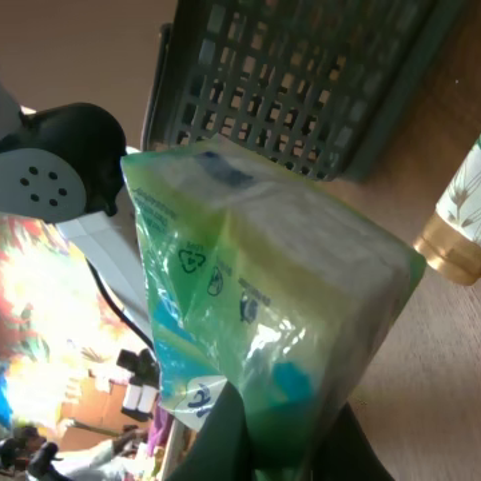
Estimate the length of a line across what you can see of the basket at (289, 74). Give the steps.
Physical span ~ 29.7 cm
Edge pixels: (154, 90), (414, 90)
Span in pixels = 414 - 154 = 260 px
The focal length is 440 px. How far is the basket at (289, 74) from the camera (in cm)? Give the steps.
Distance from the camera = focal length * physical span / span in pixels = 440 * 29.7 / 260 = 50.3 cm
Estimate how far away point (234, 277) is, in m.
0.081
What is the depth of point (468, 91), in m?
0.387
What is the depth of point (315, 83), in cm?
49.4
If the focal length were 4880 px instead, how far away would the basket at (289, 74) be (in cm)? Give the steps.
Distance from the camera = focal length * physical span / span in pixels = 4880 * 29.7 / 260 = 557.4 cm
